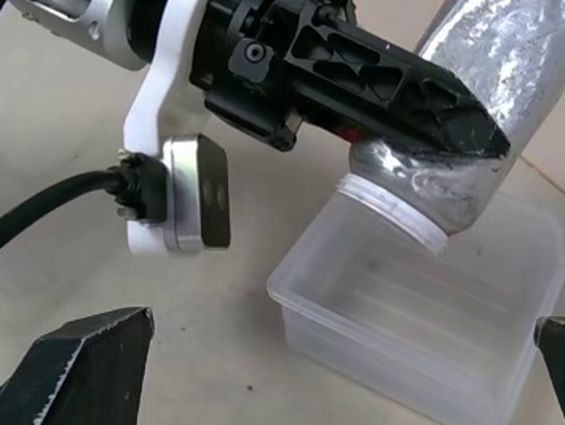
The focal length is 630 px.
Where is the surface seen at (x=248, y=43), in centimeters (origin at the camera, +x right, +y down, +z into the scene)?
(-1.0, -5.2, 20.0)

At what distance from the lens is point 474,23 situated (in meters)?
0.21

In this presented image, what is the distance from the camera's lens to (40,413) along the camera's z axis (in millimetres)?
64

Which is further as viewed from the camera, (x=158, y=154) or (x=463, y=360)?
(x=463, y=360)

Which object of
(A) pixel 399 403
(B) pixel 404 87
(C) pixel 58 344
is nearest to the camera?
(C) pixel 58 344

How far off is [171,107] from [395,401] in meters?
0.15

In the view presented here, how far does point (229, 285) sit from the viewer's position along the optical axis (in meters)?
0.30

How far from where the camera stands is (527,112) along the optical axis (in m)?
0.21

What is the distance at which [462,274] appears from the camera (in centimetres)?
31.0

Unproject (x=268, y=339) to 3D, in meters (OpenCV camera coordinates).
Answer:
(-0.006, 0.058, 0.284)

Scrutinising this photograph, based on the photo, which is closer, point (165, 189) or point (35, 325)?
point (165, 189)

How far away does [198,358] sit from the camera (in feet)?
0.90

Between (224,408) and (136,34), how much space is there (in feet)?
0.49

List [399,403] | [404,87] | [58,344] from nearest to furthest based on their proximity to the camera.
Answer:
[58,344] < [404,87] < [399,403]

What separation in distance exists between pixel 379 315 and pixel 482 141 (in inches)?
4.62

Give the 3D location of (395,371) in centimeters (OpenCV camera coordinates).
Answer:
(4.9, 7.0, 27.0)

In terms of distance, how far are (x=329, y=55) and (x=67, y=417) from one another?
0.508 feet

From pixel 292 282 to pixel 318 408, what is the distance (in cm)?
6.2

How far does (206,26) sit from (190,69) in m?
0.01

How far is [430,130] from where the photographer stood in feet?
0.65

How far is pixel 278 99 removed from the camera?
0.688ft

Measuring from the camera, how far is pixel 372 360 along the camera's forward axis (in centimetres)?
27.3
